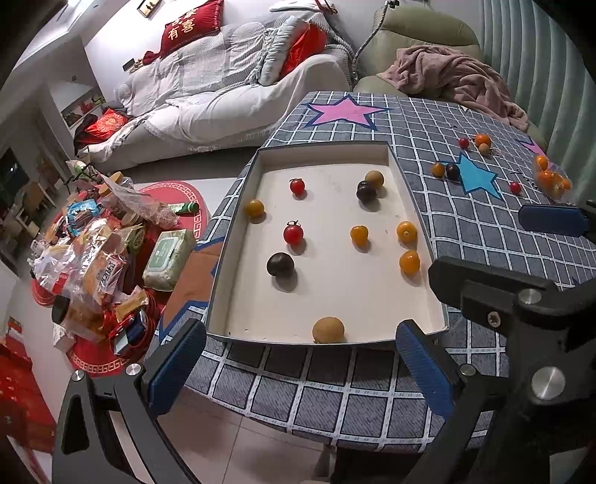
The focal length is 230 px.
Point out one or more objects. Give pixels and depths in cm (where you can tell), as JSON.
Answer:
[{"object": "tray", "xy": [417, 208], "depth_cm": 22.6}, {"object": "red cushion", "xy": [192, 20]}, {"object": "floor", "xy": [32, 335]}]

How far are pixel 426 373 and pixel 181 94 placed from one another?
215.5 cm

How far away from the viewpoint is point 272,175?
1.117 ft

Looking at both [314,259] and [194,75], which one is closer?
[314,259]

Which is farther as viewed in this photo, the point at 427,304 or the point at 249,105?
the point at 249,105

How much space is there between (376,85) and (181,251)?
95.1 cm

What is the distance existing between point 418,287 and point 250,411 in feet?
0.655

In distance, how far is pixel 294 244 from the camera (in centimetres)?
25.9

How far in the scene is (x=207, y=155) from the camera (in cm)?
149.3

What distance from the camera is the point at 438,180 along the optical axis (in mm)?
295

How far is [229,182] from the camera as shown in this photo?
1.272 meters

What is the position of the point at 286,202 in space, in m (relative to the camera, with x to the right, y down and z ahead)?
(-0.019, -0.070, 0.301)

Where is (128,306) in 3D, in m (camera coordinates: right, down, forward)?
(-0.379, 0.113, 0.393)

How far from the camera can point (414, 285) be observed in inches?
8.33

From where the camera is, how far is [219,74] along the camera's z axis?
1249 mm

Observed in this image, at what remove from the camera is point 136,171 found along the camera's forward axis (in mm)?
1701

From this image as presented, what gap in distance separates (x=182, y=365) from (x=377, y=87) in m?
1.038

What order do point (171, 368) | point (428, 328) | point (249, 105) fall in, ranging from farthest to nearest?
point (249, 105), point (428, 328), point (171, 368)
